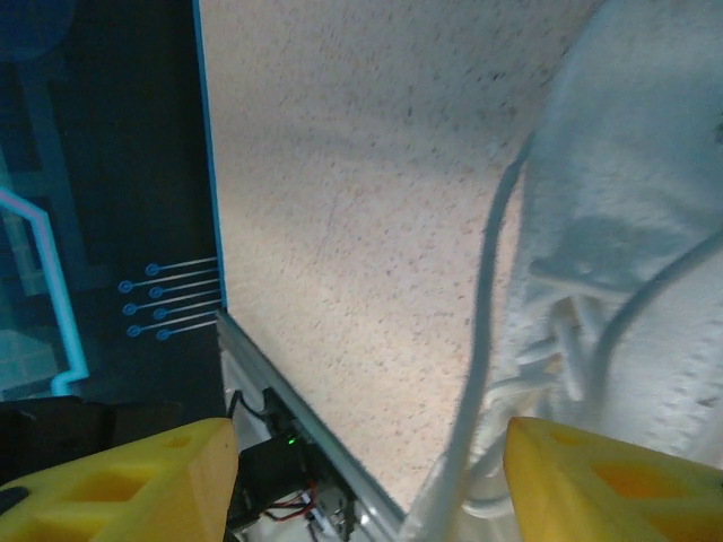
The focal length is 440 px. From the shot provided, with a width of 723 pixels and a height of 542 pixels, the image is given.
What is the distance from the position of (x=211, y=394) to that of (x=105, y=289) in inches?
10.50

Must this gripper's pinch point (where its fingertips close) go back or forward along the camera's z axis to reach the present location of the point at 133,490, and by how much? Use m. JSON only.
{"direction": "back", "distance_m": 0.020}

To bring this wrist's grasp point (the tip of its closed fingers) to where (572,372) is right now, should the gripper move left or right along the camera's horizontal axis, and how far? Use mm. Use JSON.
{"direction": "right", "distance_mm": 66}

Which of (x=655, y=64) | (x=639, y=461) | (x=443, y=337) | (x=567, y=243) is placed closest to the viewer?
(x=639, y=461)

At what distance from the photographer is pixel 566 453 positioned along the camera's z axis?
7.2 centimetres

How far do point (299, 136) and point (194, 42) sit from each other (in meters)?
0.333

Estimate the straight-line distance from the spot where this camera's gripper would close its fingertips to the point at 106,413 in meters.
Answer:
0.084

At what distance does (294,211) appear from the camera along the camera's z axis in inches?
16.07

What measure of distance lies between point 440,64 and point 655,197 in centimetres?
13.8

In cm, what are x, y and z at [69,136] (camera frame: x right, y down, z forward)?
(-36.1, -17.2, 53.8)

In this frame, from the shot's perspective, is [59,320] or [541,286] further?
[59,320]

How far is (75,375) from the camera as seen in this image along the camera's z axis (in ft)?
2.074

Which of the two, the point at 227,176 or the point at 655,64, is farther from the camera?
the point at 227,176

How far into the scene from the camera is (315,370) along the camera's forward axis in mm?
438

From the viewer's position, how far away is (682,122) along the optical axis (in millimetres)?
124

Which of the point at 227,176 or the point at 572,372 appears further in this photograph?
the point at 227,176

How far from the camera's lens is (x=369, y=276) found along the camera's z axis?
323 mm

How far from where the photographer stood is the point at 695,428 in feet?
0.443

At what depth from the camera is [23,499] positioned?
0.062 m

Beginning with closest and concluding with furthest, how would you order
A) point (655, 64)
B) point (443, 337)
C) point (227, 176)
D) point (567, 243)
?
point (655, 64), point (567, 243), point (443, 337), point (227, 176)

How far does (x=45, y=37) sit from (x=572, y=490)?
65.4 centimetres

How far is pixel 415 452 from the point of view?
0.319m

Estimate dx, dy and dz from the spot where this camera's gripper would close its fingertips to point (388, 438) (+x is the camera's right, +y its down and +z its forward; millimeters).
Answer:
(18, 93, 253)

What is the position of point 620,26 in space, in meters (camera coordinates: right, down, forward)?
(0.076, -0.073, 0.129)

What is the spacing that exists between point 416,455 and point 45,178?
0.543 metres

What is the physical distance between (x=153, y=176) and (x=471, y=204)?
0.522 meters

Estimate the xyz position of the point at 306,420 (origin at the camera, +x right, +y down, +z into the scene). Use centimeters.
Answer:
(-6.1, 15.6, 47.6)
